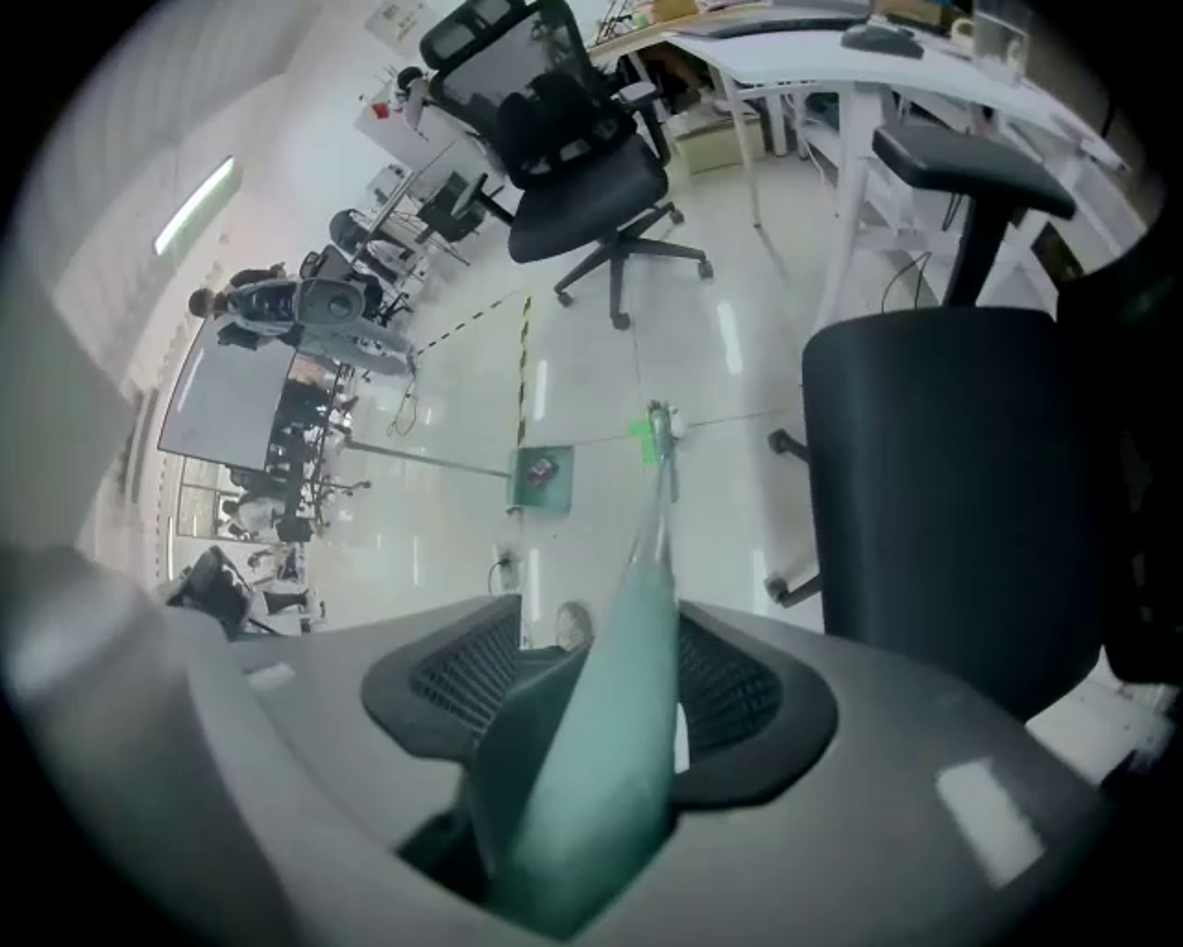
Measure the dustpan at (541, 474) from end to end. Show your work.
Physical size ≈ 24.7 cm
Edge pixels: (541, 446), (541, 511)
Size in pixels = 511 - 446 = 65 px
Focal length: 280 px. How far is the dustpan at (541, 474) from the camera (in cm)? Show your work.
Depth = focal length * physical size / size in pixels = 280 * 24.7 / 65 = 106.4 cm
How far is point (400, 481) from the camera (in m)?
1.70
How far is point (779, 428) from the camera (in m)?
0.72
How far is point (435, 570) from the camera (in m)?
1.35
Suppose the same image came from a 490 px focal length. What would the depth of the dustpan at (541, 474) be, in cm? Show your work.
Depth = focal length * physical size / size in pixels = 490 * 24.7 / 65 = 186.2 cm
